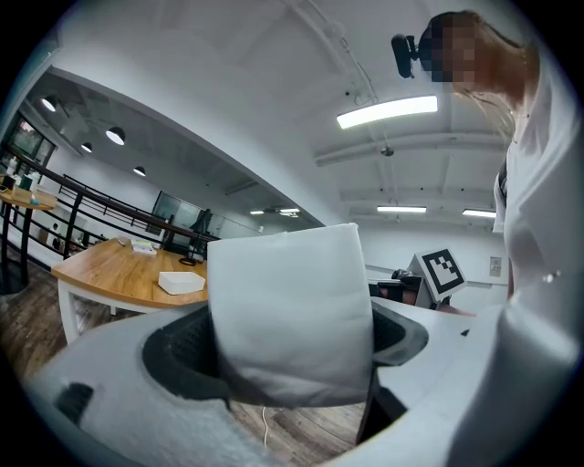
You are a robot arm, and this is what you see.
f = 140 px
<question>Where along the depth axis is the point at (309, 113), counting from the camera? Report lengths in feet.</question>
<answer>7.1 feet</answer>
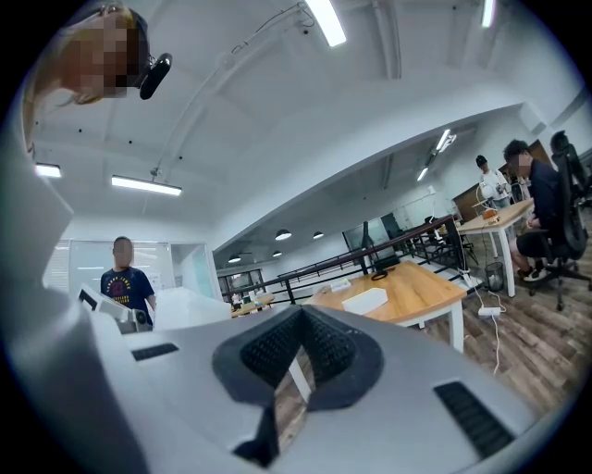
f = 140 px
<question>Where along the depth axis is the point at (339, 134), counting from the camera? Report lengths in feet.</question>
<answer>6.2 feet</answer>
